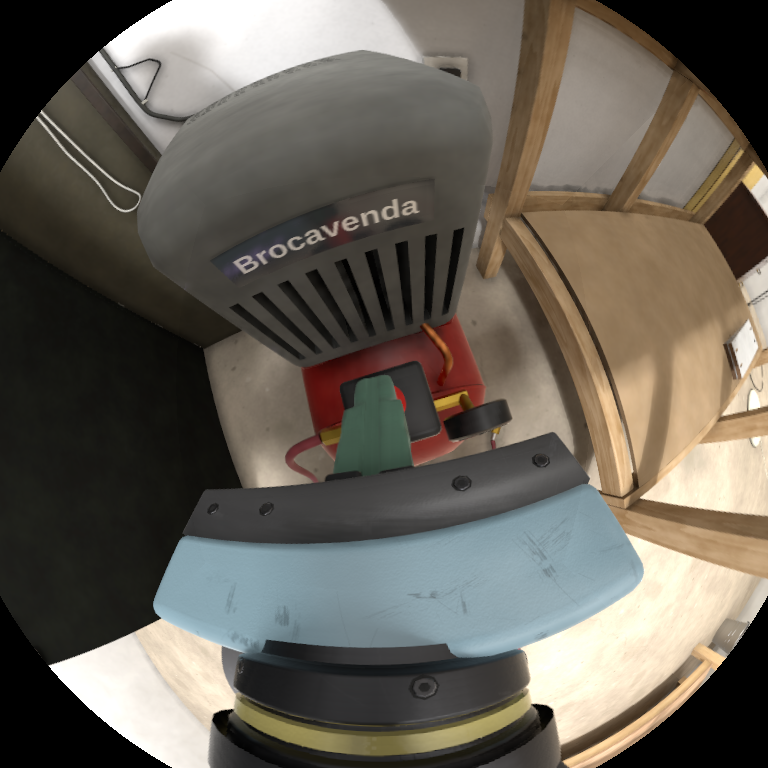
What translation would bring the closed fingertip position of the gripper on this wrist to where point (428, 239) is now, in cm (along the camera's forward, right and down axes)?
(1.0, 3.5, -10.5)

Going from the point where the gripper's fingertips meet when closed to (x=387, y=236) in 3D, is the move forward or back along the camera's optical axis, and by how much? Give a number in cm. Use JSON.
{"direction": "back", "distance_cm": 1.8}

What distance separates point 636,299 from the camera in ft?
1.280

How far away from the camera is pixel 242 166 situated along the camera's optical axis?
7.3cm

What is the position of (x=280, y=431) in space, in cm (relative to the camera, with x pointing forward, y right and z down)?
(72.0, -30.1, 13.8)

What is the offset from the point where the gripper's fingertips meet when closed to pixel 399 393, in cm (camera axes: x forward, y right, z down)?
(1.4, 1.4, 0.1)

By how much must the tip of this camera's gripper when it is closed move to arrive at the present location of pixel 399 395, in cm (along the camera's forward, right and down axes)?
(1.3, 1.4, 0.3)

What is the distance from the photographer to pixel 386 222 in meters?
0.123

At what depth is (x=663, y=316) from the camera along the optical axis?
37.0cm

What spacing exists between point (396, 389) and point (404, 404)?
11mm

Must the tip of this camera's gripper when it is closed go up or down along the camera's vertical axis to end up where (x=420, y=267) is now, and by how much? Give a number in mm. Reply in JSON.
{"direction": "up", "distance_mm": 86}

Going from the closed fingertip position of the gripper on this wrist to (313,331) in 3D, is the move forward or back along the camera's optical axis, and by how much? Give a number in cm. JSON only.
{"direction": "forward", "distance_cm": 6.4}

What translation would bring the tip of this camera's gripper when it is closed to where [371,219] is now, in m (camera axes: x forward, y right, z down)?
(-0.035, -0.002, -0.089)

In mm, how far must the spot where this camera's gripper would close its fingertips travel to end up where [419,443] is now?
187

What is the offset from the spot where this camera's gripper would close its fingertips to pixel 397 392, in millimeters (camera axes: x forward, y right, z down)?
(14, 13, 1)

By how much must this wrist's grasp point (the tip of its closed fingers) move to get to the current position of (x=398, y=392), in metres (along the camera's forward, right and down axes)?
(0.014, 0.013, 0.001)

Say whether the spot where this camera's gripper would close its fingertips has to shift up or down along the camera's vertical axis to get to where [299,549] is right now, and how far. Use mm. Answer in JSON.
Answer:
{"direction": "down", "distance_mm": 31}

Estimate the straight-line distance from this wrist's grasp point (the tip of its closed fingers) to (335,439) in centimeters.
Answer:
13.6
